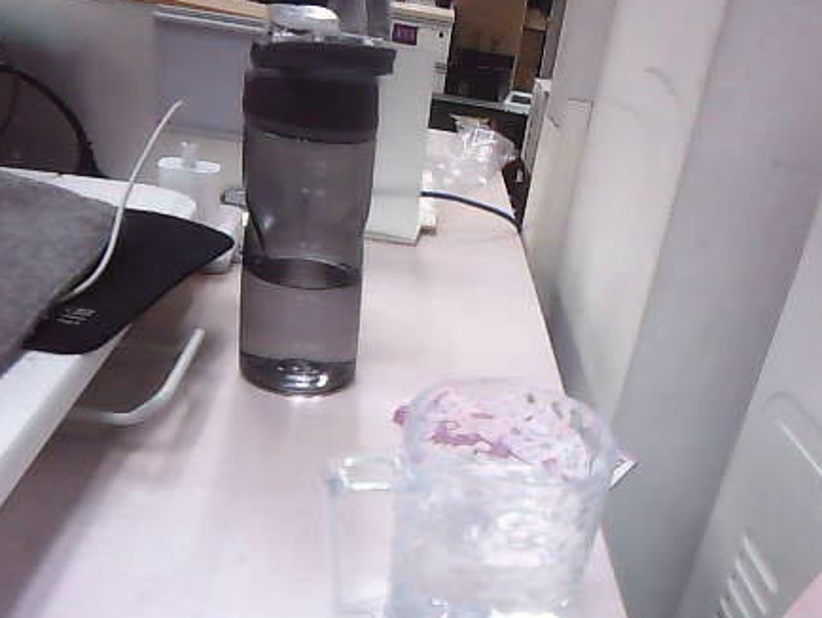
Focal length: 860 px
> In this photo, with respect to the mug at x=495, y=533, does the black cap at x=311, y=101 appear left or right?
left
> Image-space vertical direction needed to move the mug at x=495, y=533 onto the black cap at x=311, y=101: up or down?
up
> Does moving the mug at x=495, y=533 to where the black cap at x=311, y=101 is mean moving it farther from the camera or closer to the camera?
farther
